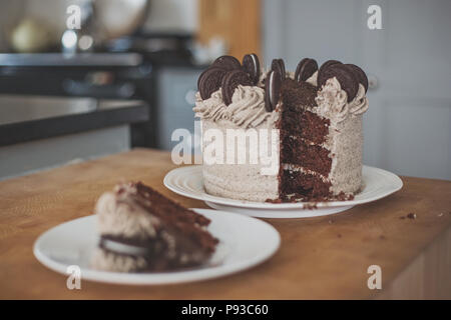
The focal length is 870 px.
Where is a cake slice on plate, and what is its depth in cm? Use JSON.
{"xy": [148, 232], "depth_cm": 73.4}
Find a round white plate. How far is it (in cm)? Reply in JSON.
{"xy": [219, 265], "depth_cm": 75.1}
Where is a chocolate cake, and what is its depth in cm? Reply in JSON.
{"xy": [296, 124], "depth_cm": 102.3}
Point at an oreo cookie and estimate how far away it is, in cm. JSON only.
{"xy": [272, 90], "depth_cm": 91.9}
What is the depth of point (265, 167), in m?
0.931
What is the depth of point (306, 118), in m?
1.009
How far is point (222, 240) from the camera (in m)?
0.799
